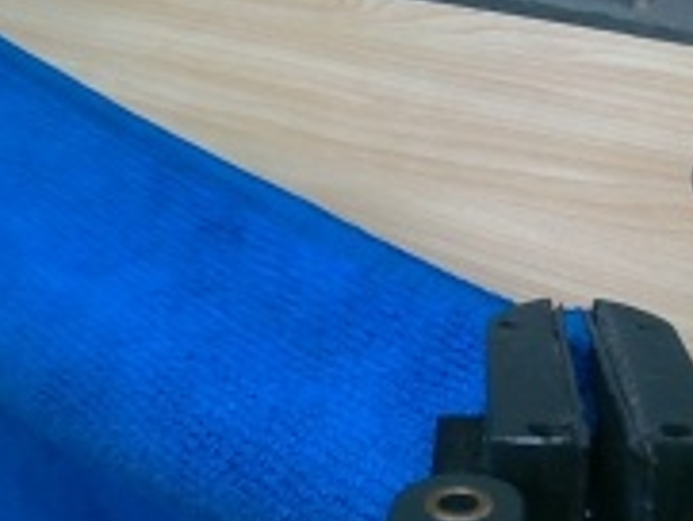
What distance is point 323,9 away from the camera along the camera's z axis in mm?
498

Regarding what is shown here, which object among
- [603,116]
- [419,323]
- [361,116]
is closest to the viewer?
[419,323]

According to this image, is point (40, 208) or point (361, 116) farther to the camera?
point (361, 116)

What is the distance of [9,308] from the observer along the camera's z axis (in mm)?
190

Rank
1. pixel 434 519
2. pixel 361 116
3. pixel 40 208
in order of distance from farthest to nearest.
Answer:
pixel 361 116 → pixel 40 208 → pixel 434 519

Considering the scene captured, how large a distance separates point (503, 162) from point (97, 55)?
0.273m

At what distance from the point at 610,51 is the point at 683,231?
13.3 cm

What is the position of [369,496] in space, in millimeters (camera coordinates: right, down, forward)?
(4, 35, 125)

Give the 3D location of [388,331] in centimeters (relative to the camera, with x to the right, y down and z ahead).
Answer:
(0.7, 1.2, 13.6)

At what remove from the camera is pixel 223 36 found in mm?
503

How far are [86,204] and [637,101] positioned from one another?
264 millimetres

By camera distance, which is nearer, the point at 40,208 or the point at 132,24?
the point at 40,208

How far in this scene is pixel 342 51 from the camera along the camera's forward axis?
461mm

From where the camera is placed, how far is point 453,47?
437 millimetres

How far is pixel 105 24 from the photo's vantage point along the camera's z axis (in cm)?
54.7

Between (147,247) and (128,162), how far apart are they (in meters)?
0.022

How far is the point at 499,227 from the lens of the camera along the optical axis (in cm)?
33.3

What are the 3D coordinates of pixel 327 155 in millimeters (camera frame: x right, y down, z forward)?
(-7, -48, 397)

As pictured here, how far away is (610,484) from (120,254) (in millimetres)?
129

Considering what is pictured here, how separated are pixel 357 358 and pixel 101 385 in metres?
0.063

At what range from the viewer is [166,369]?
6.61 inches

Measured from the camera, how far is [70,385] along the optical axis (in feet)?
0.586

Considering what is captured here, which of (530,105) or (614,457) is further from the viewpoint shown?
(530,105)
